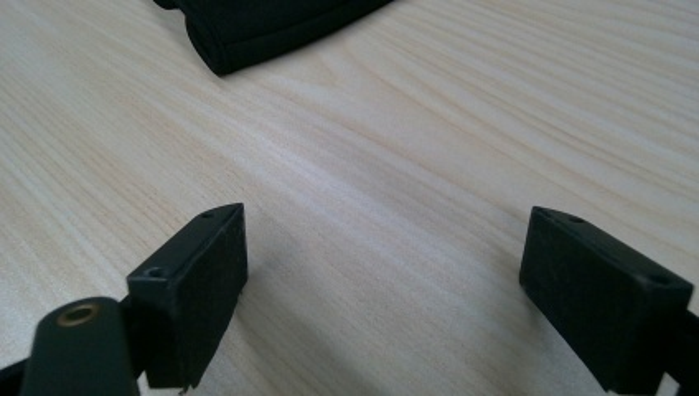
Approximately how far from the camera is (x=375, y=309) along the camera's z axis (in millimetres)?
101

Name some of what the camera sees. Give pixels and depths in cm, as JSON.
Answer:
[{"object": "wood grain", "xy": [388, 215], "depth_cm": 11.5}]

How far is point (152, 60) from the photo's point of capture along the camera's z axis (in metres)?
0.148

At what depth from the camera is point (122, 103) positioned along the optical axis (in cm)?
13.6

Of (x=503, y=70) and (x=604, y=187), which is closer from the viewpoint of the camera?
(x=604, y=187)

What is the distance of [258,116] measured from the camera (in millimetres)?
134

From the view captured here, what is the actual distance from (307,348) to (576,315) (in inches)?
2.54

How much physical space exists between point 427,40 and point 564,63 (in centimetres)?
5.7

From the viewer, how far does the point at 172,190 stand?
118mm

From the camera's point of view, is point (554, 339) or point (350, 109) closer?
point (554, 339)

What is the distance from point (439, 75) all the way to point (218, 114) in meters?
0.088

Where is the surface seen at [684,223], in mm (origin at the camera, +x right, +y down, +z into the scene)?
(107, 8, 114)

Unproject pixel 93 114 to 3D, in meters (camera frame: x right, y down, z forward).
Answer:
(-0.096, -0.031, 0.134)

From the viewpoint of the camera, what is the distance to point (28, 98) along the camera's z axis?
13.8cm

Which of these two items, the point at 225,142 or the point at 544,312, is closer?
the point at 544,312

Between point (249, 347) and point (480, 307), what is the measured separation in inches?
2.56

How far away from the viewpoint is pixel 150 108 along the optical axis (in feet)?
0.444

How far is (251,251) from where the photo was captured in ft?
0.358
